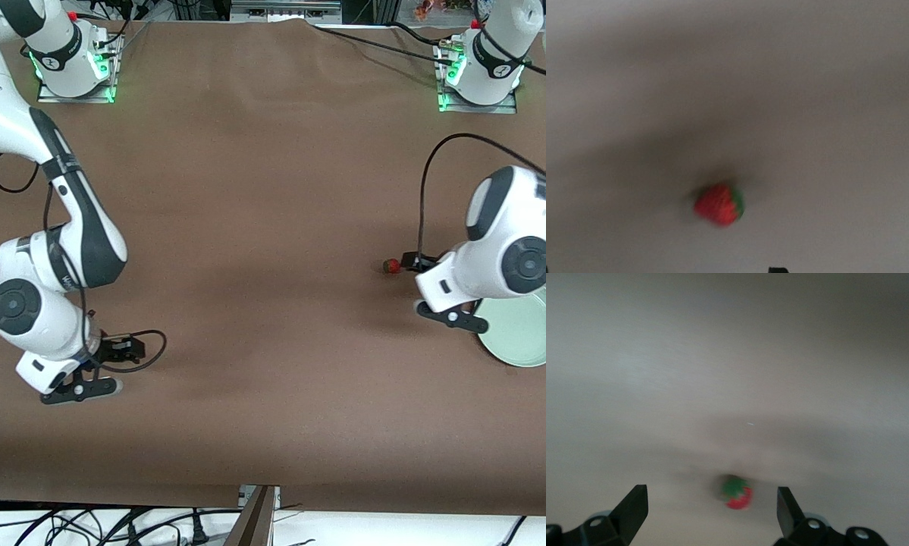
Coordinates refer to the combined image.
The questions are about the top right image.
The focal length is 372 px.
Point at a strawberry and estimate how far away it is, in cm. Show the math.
Pixel: (719, 204)
Endpoints: (699, 192), (742, 214)
Span in pixels = sqrt((742 - 699)^2 + (214 - 192)^2) = 48 px
Actual span: about 3.9 cm
Depth = focal length * actual span / span in pixels = 372 * 3.9 / 48 = 30.2 cm
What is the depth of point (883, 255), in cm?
34.6
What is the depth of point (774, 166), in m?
0.299
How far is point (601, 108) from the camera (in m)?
0.267
